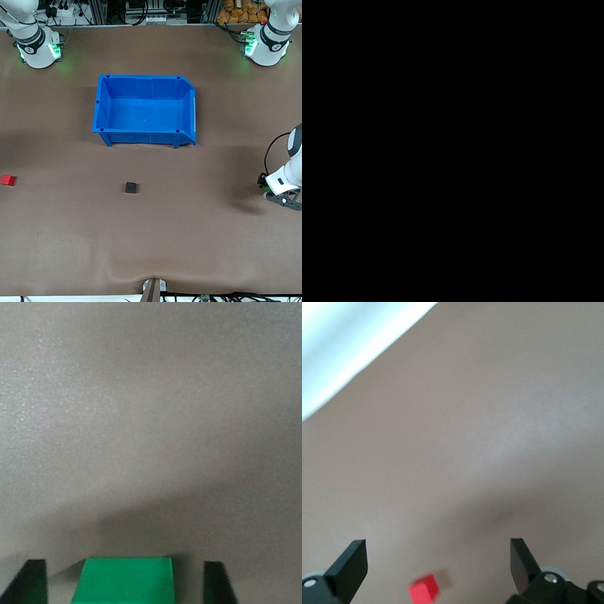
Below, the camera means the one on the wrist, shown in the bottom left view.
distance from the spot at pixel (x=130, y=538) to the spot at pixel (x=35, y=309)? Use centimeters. Close to 9.6cm.
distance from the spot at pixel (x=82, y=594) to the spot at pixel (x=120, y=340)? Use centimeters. Close to 9.2cm.
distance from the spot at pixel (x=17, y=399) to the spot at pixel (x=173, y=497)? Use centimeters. Close to 7.1cm.
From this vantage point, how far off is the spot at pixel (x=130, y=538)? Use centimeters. The depth is 16.9cm.
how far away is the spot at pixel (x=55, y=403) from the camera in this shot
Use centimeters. It's 15.9cm away.
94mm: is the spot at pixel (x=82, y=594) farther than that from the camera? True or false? true
